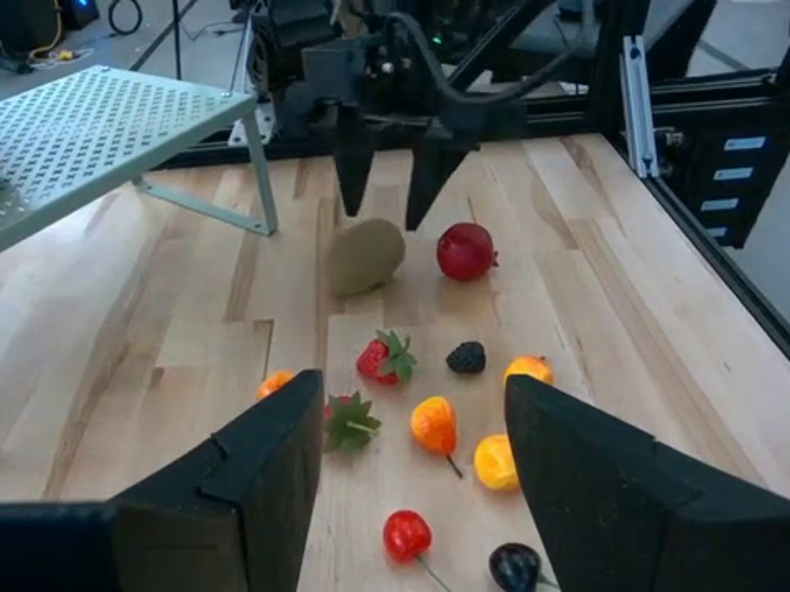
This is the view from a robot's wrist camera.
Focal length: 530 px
Query: Suppose the photo is turned upside down. Does the dark berry end up nearer the top than the brown kiwi?
Result: Yes
Query: To keep clear of the dark berry, which way should the gripper head, right or left, from the camera's view?
Result: Left
Query: In a sideways sweep starting at the far left edge of the camera view, does the gripper line up with the dark berry before or after its current spot?
Result: After
